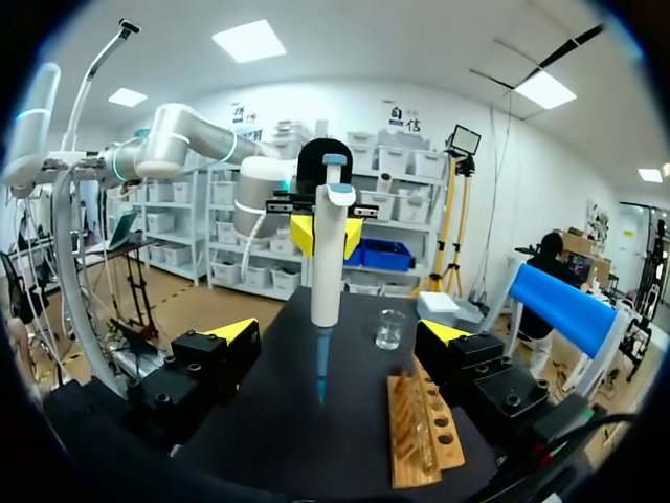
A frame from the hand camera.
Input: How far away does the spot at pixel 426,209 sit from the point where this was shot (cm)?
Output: 180.4 centimeters.
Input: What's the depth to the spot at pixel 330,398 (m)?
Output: 0.327 meters.
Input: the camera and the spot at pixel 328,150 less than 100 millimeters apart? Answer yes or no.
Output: No.
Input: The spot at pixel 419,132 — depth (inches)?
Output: 84.9 inches.
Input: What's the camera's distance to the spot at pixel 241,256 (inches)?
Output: 95.0 inches.
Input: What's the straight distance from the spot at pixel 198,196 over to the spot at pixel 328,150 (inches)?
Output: 106.8 inches.
